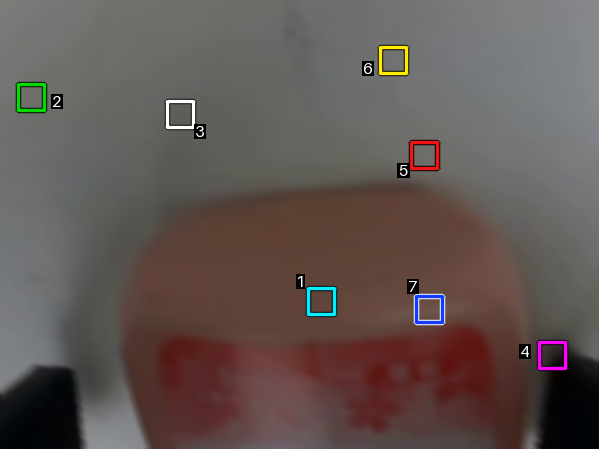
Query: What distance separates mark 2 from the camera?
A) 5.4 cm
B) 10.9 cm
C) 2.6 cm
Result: B
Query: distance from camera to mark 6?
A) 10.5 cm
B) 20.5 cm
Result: A
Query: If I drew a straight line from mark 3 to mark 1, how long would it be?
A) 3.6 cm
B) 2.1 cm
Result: A
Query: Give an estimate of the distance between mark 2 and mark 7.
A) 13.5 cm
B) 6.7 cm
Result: B
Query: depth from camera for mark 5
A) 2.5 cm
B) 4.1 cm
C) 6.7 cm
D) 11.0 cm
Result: D
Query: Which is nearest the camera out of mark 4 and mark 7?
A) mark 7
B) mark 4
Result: A
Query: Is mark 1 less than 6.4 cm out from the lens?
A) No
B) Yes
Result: A
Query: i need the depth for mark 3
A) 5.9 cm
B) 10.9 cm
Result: B
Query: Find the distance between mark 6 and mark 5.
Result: 1.5 cm
